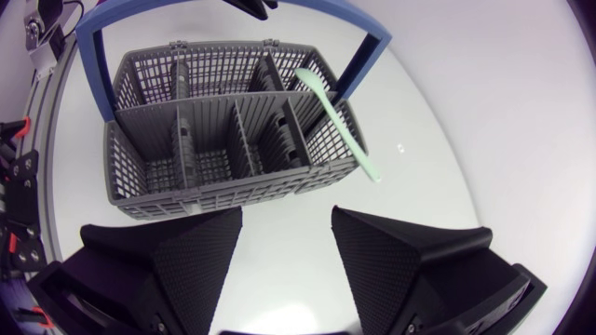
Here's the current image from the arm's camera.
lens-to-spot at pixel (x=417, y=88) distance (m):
0.553
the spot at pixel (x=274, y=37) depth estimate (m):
0.402
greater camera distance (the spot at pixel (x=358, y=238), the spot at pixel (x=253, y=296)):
spot at pixel (x=253, y=296)
